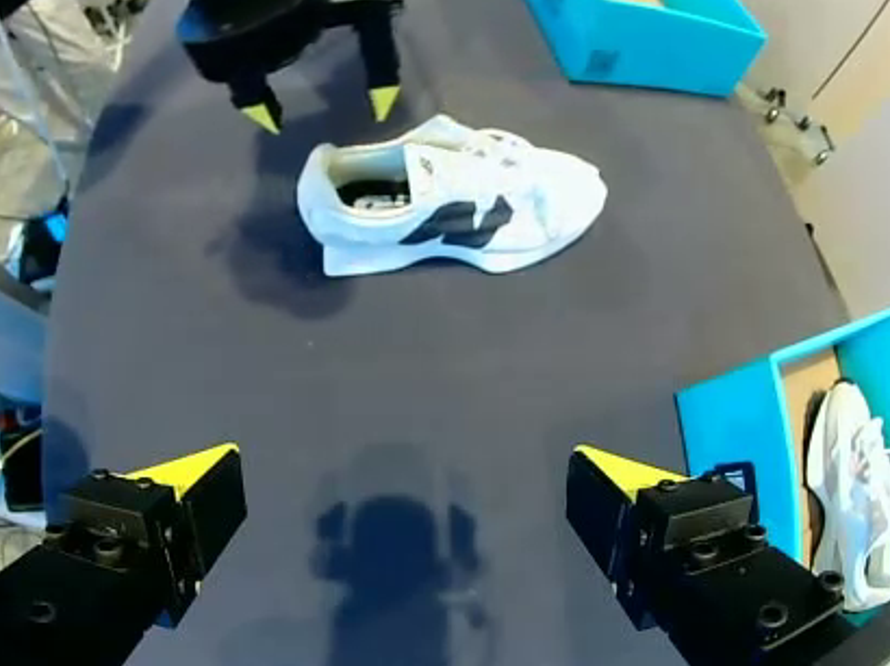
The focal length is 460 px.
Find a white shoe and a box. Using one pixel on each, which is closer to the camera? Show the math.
White shoe: at (443, 200), depth ≈ 35.0 cm
Box: at (769, 404), depth ≈ 25.5 cm
Comparison: 25.5 < 35.0
Closer to the camera: box
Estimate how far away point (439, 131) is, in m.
0.368
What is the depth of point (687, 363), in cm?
39.8
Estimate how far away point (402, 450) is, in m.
0.366
